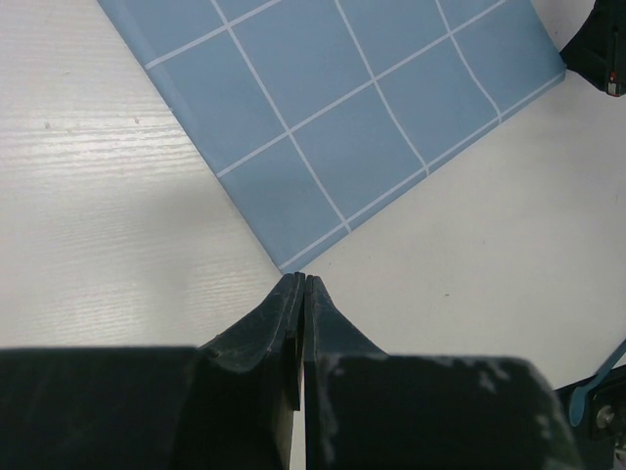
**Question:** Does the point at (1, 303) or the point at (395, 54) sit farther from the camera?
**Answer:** the point at (395, 54)

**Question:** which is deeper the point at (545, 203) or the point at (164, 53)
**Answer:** the point at (545, 203)

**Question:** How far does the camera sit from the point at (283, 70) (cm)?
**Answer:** roughly 27.9 centimetres

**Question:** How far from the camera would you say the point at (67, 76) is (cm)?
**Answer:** roughly 23.7 centimetres

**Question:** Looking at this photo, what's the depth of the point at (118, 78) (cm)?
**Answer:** roughly 24.6 centimetres

